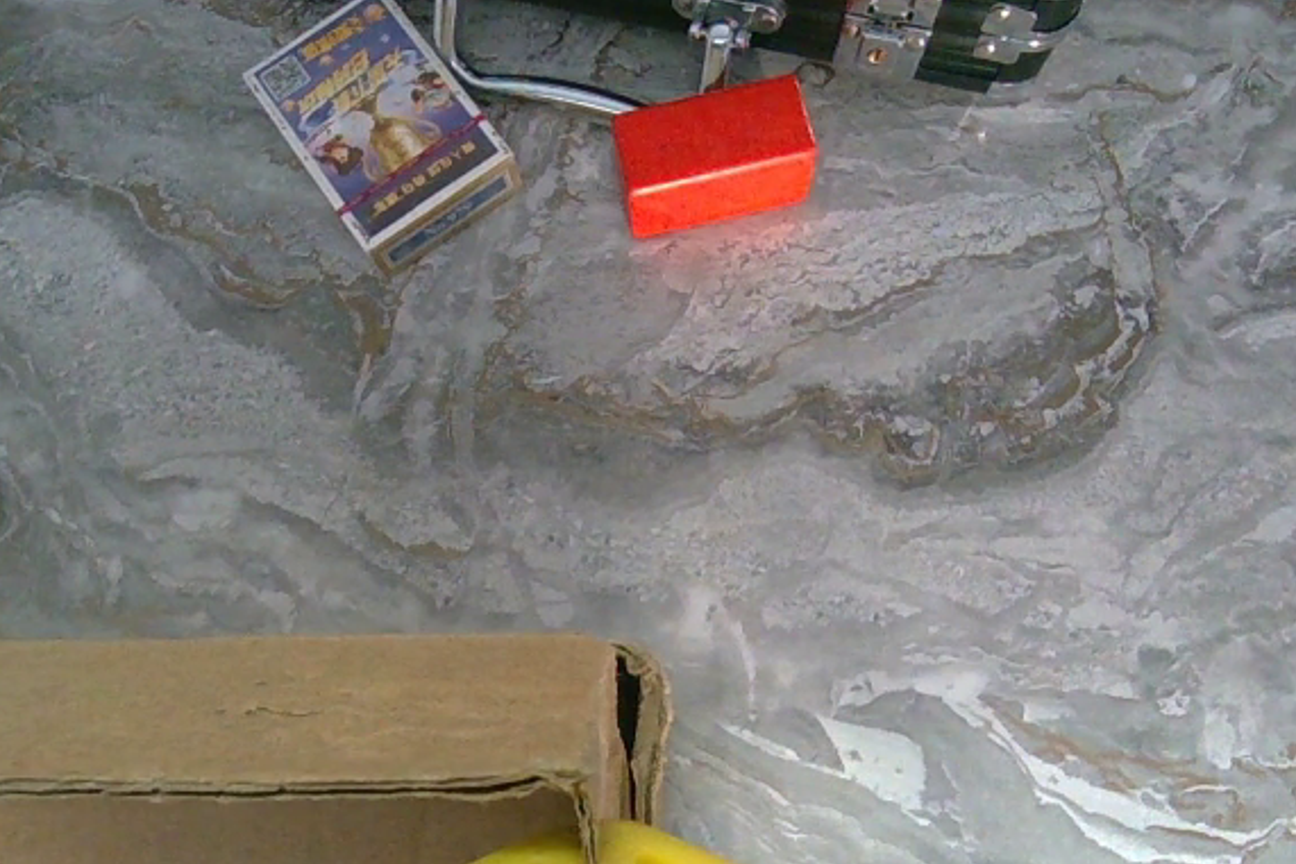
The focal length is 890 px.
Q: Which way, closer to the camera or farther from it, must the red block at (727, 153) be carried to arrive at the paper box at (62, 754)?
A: closer
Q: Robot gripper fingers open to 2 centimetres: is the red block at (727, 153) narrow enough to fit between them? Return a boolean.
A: false
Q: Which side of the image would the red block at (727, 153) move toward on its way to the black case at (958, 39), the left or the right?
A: right
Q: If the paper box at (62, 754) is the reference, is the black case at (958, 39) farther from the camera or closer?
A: farther
